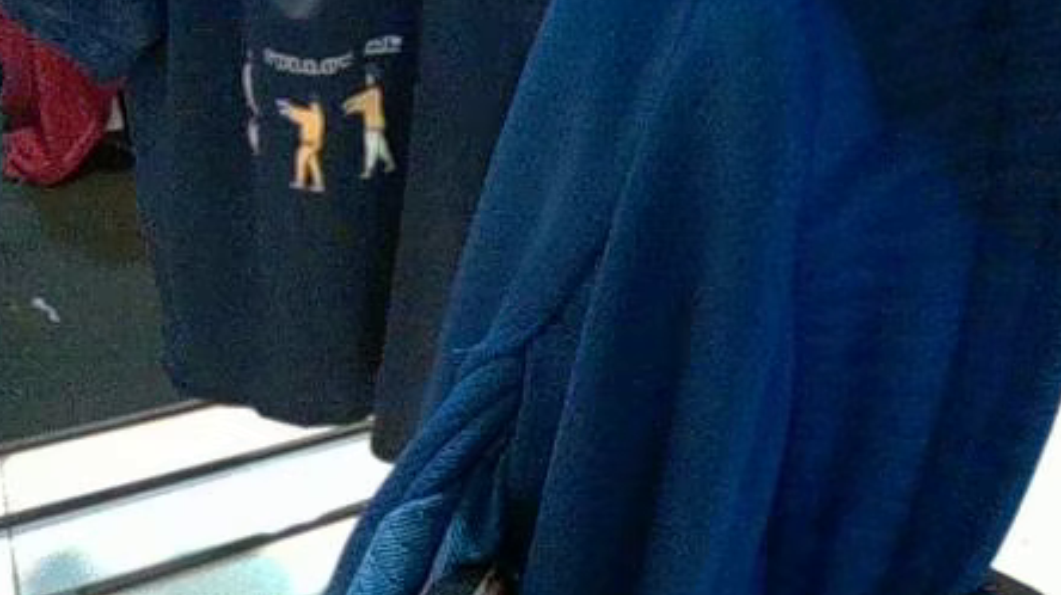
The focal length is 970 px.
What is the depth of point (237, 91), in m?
0.605
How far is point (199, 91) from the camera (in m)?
0.597
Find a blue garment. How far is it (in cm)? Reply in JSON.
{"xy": [787, 247], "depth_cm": 9.2}
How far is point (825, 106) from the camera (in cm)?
9.0
